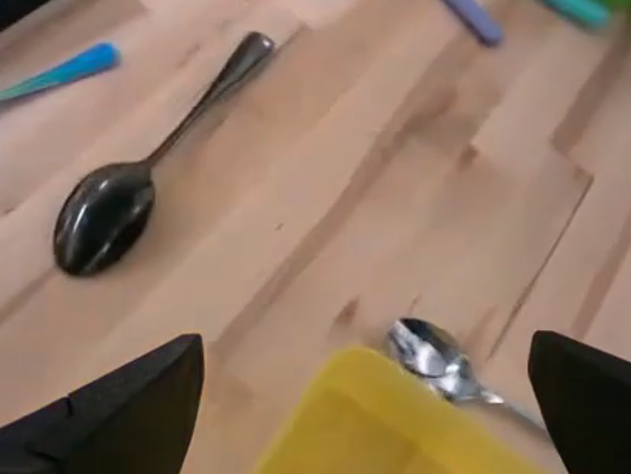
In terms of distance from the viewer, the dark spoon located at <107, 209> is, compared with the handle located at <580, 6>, closer.
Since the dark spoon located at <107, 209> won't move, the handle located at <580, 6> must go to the left in the image to meet it.
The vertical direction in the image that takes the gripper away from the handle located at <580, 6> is down.
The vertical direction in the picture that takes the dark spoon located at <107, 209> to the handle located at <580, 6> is up.
